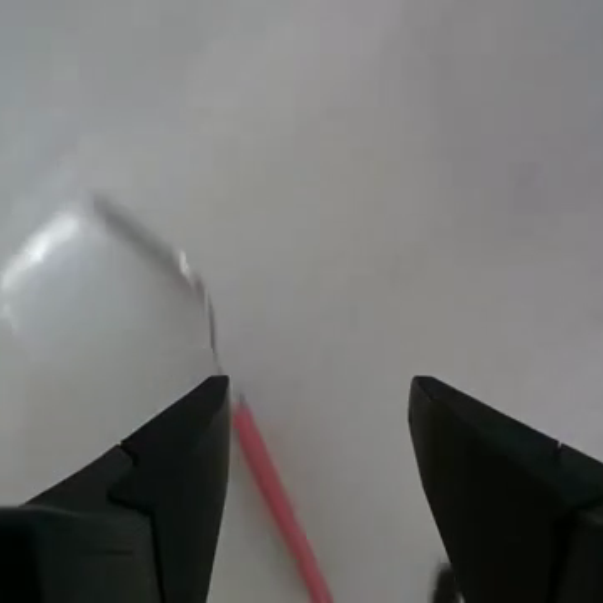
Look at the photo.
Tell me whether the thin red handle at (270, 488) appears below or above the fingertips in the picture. below
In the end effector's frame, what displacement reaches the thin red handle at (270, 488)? 1.1 cm left, 12.1 cm down, 12.7 cm forward
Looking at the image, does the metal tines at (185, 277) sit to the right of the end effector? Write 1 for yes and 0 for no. 0
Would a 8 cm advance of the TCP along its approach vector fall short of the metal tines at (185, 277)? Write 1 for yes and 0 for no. 1
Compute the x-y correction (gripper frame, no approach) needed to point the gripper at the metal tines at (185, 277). 5.3 cm left, 2.3 cm down
